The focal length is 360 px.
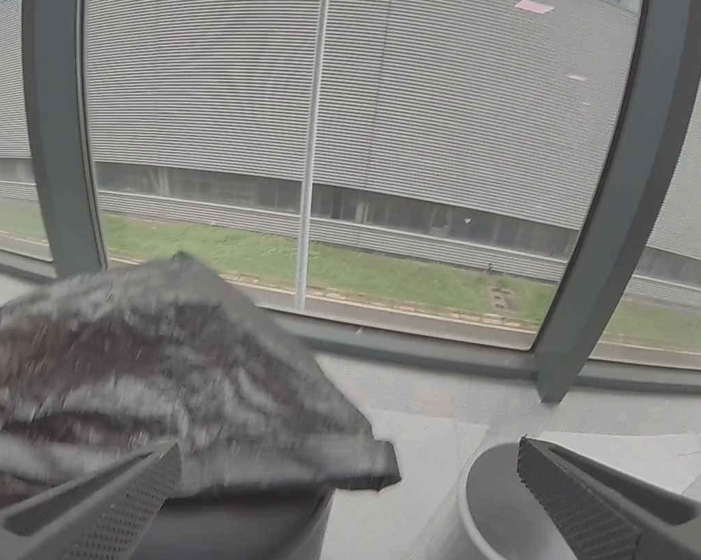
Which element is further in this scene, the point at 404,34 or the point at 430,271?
the point at 430,271

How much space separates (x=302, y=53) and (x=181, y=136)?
0.357 meters

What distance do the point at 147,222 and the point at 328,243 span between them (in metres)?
0.519

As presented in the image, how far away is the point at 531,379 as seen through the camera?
3.065 feet

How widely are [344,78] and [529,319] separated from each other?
2.621 ft

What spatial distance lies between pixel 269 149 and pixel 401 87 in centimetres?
32.6

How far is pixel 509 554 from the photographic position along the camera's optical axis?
0.520 meters

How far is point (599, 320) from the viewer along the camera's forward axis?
760 millimetres

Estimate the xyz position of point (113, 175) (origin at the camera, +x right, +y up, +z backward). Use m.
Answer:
(-0.653, 0.283, -0.846)

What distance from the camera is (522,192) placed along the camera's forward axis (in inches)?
30.48

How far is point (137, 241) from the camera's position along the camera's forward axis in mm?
949

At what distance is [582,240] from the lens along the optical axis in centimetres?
79.6

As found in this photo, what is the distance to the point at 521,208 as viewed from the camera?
2.604 feet

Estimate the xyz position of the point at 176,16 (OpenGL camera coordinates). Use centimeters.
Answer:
(-39.0, 58.9, -63.0)

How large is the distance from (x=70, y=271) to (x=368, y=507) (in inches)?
39.88

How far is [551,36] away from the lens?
586mm

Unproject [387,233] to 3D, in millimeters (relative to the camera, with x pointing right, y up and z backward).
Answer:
(91, 113, -866)

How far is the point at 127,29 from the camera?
64.3 centimetres

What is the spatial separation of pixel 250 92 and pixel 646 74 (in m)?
0.867

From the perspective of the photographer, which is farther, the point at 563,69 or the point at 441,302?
the point at 441,302

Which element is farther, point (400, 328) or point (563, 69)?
point (400, 328)
